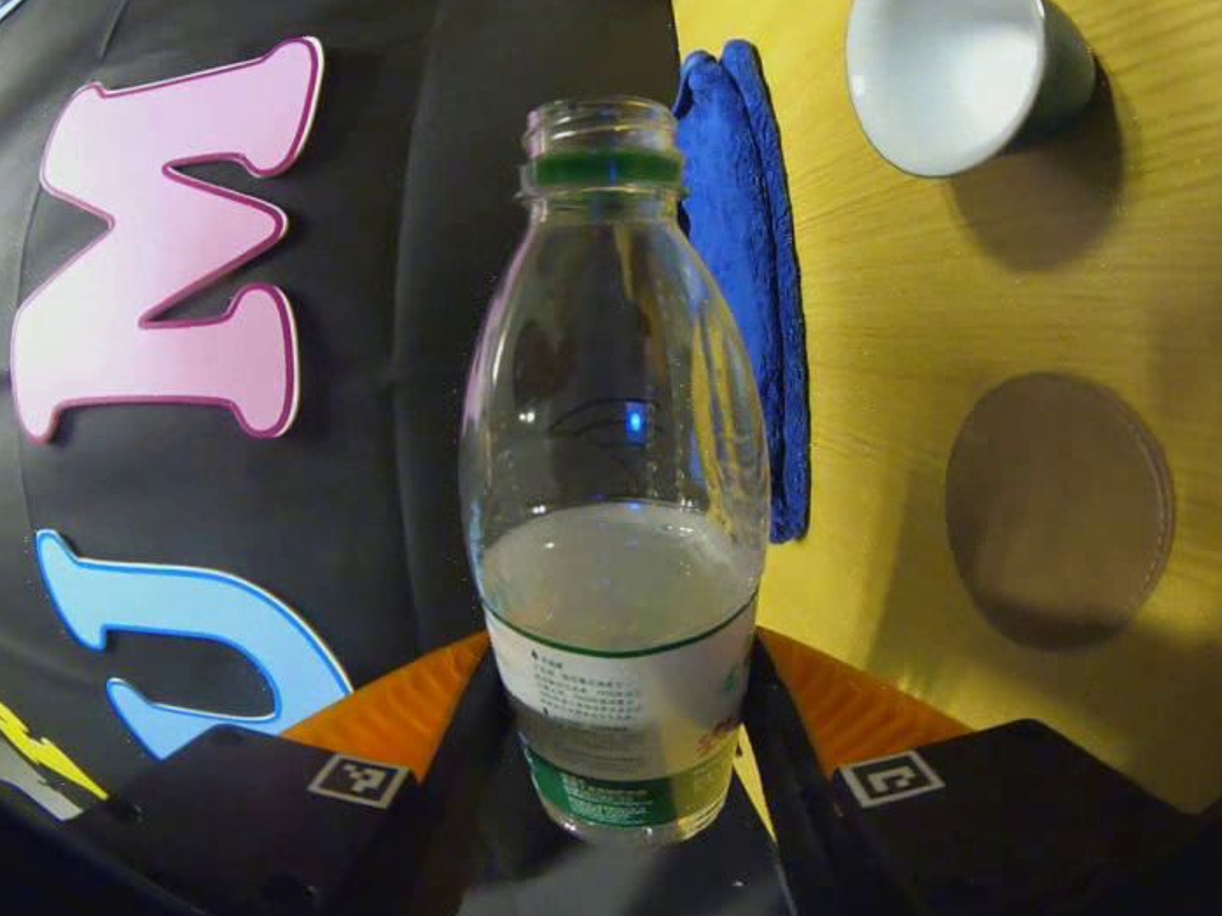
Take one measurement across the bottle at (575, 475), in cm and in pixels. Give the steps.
Real span ≈ 5.5 cm
Endpoints: (460, 485), (765, 460)
Apparent span = sqrt((765 - 460)^2 + (485 - 460)^2) = 306 px
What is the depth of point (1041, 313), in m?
0.125
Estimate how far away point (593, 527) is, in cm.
8.9
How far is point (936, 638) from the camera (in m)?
0.163
